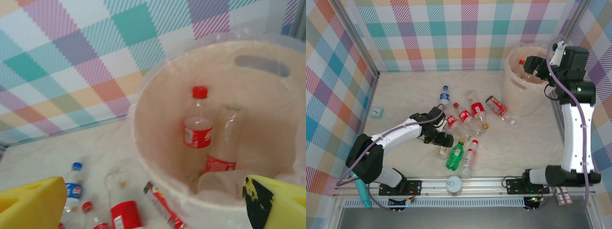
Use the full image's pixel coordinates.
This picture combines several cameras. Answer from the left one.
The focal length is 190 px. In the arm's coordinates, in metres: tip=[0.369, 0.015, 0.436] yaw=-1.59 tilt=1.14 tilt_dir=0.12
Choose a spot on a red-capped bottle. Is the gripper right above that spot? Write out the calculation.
Red-capped bottle: at (197, 124)
Spot straight below the gripper: (193, 224)
Offset right in the picture ≈ 0.020 m
Offset up in the picture ≈ 0.199 m
Picture right, in the arm's axes = (cos(yaw), sin(yaw)) = (cos(-1.59), sin(-1.59)) = (-0.019, -1.000)
Picture up, in the arm's axes = (-sin(yaw), cos(yaw)) = (1.000, -0.019)
Move = offset right × picture right + offset up × picture up = 0.020 × (-0.019, -1.000) + 0.199 × (1.000, -0.019) = (0.199, -0.024) m
Target = tip + move = (0.369, 0.015) + (0.199, -0.024) = (0.568, -0.009) m
Distance to move = √(0.199² + (-0.024)²) = 0.200 m
Lined up (within 0.02 m)? 0.200 ≥ 0.02, so no
